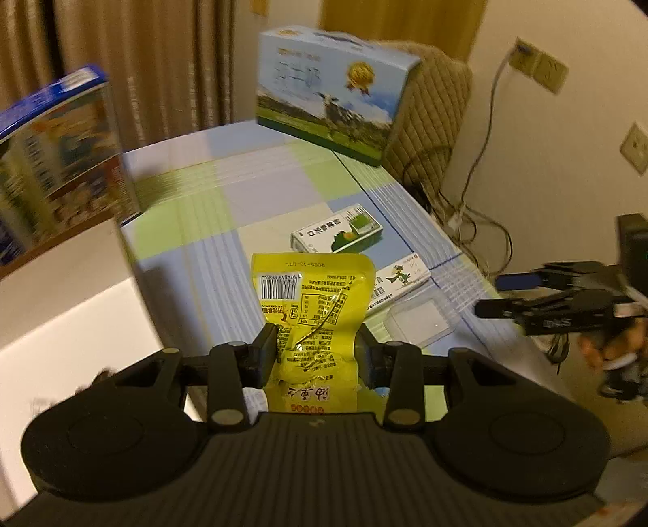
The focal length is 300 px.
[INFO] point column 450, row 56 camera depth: 26.5 inches
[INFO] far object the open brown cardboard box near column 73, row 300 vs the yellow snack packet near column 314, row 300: the open brown cardboard box
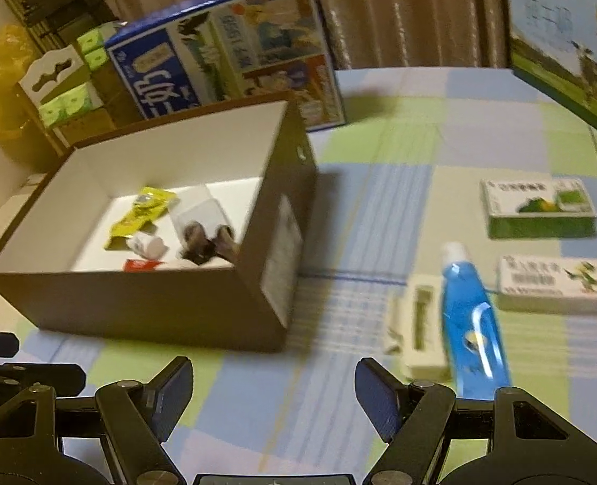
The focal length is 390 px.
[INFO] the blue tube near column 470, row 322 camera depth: 11.7 inches
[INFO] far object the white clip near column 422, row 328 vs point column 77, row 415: the white clip near column 422, row 328
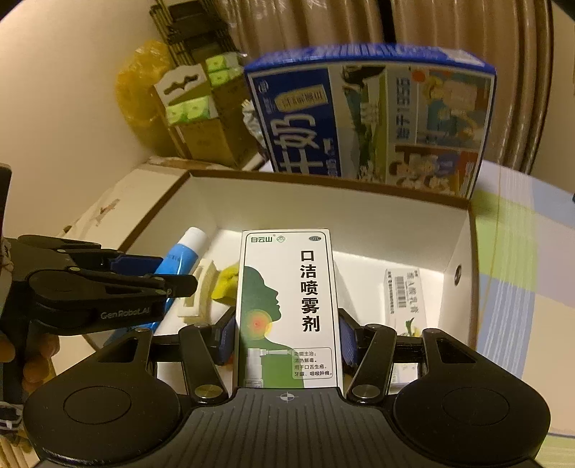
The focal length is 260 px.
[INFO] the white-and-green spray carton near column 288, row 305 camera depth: 5.1 inches
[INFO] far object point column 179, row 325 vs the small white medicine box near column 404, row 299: point column 179, row 325
